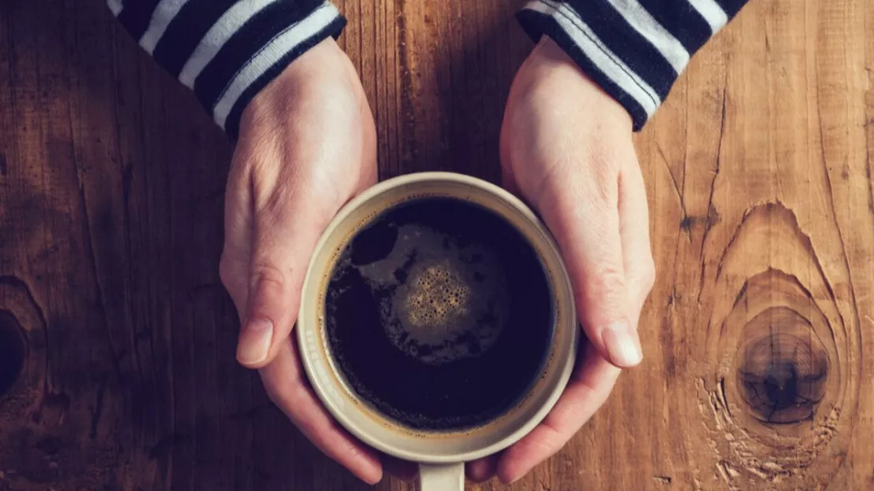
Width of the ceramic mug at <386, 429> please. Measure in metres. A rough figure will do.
I'd say 0.09 metres.
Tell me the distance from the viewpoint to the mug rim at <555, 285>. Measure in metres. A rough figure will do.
I'd say 0.37 metres.
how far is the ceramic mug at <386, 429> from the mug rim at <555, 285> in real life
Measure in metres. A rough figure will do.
Around 0.08 metres.
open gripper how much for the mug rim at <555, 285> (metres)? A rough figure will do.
Something like 0.10 metres.
